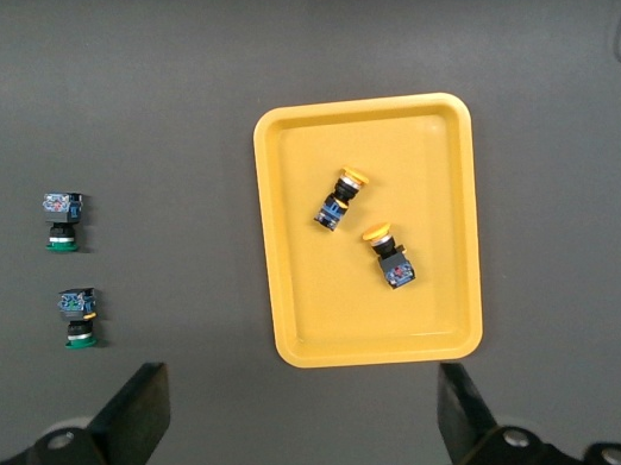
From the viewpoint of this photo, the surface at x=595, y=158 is 55.9 centimeters away.
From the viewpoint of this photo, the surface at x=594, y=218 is 57.0 centimeters away.
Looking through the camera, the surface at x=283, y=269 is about 60.3 centimeters away.
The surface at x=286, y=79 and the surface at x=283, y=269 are 24.5 centimeters apart.
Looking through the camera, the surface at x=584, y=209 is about 56.9 centimeters away.
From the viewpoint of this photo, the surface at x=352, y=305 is 61.7 centimeters away.
